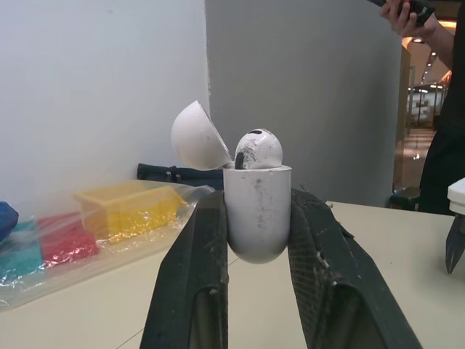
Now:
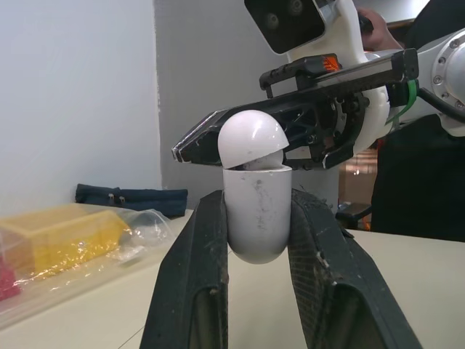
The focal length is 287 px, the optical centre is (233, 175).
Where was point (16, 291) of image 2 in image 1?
[97, 249]
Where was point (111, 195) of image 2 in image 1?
[169, 172]
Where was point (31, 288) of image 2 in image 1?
[109, 247]
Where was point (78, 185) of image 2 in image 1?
[139, 164]
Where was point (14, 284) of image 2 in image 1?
[96, 242]
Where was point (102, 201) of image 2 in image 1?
[161, 178]
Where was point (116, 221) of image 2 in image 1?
[174, 195]
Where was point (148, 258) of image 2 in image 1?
hidden
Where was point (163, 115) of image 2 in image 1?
[214, 99]
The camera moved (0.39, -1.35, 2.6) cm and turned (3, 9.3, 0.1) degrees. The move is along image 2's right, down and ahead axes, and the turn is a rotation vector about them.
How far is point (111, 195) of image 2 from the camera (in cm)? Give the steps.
In image 1: (169, 172)
Lens distortion: small
Corrected for the turn = (169, 172) rotated by (-3, -9.3, -0.1) degrees = (118, 187)
Shift in y = 187 − 195 = -8 px, too small to triangulate
Depth by eye ≈ 59.1 cm
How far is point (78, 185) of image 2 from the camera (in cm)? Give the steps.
In image 1: (139, 164)
Lens distortion: small
Corrected for the turn = (139, 164) rotated by (-3, -9.3, -0.1) degrees = (84, 179)
Shift in x = 84 − 78 = 6 px, too small to triangulate
Depth by eye ≈ 67.9 cm
